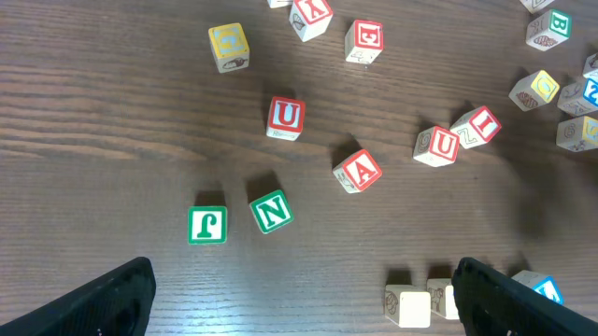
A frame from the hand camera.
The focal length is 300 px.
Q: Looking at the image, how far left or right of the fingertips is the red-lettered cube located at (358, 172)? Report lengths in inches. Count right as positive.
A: 2.1
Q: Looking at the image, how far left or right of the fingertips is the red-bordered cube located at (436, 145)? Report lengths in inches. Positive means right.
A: 5.3
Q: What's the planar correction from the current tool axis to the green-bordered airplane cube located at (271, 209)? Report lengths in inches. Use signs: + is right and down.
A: [-1.0, 2.9]
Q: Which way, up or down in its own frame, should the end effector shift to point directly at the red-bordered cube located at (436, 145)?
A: down
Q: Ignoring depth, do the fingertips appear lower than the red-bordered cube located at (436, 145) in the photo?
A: yes
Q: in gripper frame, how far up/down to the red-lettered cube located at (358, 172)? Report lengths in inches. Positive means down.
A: 2.1
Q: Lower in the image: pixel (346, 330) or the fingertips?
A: pixel (346, 330)
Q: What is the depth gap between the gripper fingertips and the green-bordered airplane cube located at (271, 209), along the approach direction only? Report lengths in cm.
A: 14.7
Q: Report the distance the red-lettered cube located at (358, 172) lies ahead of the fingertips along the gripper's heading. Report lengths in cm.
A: 17.9
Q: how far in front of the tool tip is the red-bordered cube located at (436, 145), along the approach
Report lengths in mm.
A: 208
